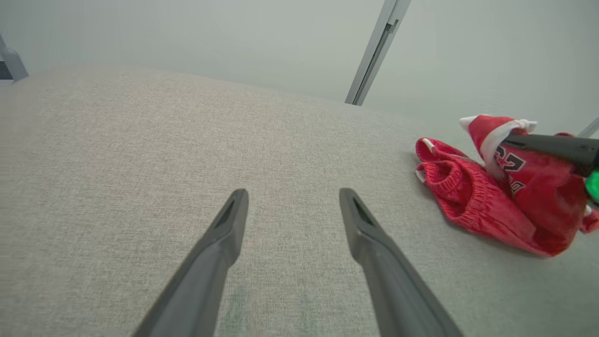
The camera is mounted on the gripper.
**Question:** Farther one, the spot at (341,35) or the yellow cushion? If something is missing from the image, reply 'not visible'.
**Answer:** not visible

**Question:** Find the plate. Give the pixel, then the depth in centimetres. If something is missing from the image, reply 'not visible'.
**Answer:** not visible

